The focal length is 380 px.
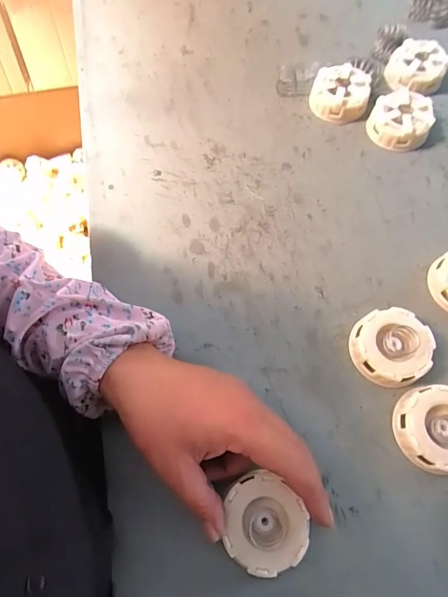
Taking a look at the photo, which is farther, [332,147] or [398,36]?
[398,36]

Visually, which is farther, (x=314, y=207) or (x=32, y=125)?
(x=32, y=125)

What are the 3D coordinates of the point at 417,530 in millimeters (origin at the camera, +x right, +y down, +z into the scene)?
(138, 166, 271)

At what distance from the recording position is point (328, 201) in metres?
0.383

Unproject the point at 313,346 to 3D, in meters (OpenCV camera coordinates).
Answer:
(0.077, 0.041, 0.325)

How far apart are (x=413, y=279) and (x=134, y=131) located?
324mm

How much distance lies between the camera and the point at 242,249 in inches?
14.36

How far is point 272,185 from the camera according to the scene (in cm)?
39.1

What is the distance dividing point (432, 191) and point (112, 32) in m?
0.443

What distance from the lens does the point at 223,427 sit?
23.4 centimetres

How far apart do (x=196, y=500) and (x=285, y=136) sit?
14.22 inches

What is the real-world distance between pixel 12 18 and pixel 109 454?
35.38 inches

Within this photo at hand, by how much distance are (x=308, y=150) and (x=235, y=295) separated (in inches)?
7.49

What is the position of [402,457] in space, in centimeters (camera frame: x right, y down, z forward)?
(13.5, 12.1, 28.8)

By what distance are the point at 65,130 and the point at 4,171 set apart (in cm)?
22.1

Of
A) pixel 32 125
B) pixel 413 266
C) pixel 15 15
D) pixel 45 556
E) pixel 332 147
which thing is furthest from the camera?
pixel 32 125

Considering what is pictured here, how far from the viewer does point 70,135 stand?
0.978 metres

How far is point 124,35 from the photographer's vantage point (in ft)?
1.576

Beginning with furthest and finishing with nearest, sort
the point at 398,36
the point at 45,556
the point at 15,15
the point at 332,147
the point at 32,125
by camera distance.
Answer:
1. the point at 32,125
2. the point at 15,15
3. the point at 398,36
4. the point at 332,147
5. the point at 45,556

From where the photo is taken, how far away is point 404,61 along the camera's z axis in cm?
42.9

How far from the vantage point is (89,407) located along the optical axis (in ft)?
0.927

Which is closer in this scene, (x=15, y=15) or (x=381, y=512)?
(x=381, y=512)

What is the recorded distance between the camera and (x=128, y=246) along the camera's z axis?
1.195 feet
